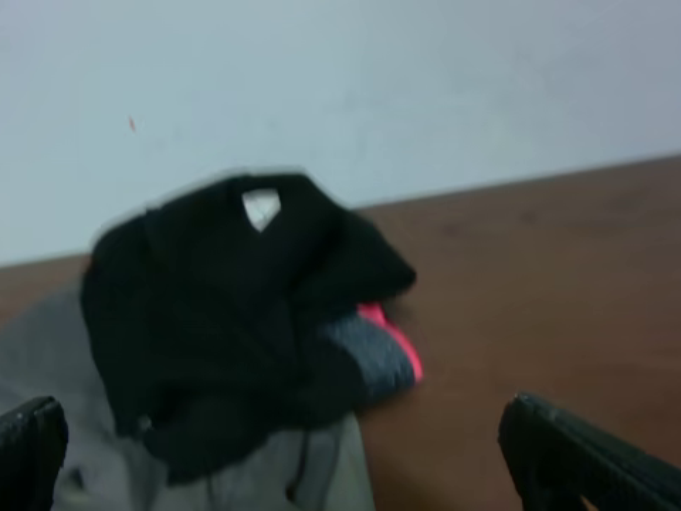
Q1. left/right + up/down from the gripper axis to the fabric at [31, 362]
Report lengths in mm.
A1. Left by 180 mm, down by 139 mm

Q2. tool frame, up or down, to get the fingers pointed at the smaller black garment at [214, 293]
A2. Down

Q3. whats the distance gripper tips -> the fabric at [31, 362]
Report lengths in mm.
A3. About 296 mm

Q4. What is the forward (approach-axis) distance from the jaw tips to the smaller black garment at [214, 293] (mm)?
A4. About 178 mm

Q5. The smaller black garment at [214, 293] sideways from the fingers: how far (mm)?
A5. Left by 43 mm

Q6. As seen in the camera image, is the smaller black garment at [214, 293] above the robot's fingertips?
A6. Yes

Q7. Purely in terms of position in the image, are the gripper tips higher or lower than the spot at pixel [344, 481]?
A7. Higher

